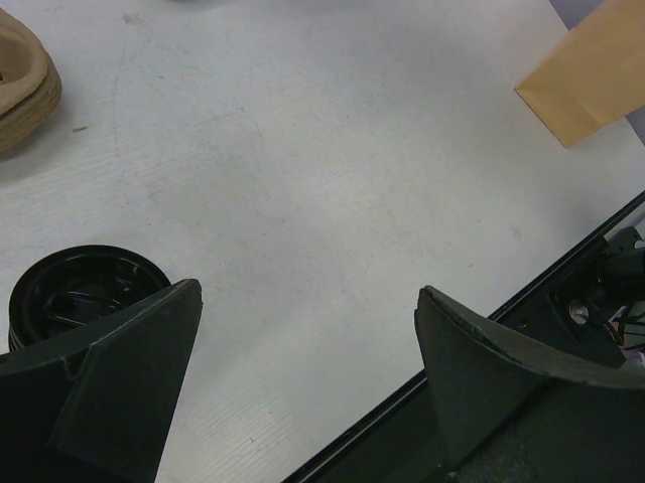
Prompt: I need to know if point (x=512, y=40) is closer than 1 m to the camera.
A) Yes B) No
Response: A) Yes

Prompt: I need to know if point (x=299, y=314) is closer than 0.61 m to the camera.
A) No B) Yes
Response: B) Yes

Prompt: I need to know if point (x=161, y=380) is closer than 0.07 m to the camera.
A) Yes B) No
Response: B) No

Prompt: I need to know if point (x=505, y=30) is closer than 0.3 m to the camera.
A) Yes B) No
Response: B) No

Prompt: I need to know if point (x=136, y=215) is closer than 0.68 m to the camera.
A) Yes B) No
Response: A) Yes

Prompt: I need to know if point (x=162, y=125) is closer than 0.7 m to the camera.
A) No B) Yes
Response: B) Yes

